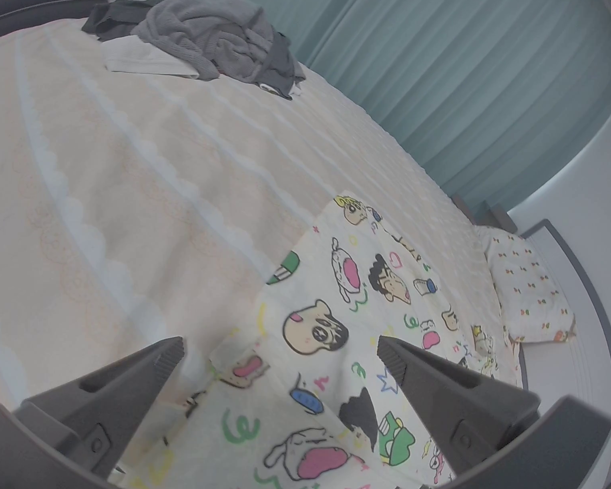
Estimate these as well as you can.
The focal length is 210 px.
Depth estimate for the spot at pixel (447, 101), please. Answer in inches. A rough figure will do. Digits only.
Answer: 37
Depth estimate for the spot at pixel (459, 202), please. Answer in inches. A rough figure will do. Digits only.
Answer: 50
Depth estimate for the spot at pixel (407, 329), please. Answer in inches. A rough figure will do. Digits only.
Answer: 8
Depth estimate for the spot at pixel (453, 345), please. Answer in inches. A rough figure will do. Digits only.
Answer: 9
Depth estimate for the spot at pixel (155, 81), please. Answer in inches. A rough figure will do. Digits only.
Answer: 7
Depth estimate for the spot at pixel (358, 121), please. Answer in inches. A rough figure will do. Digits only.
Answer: 25
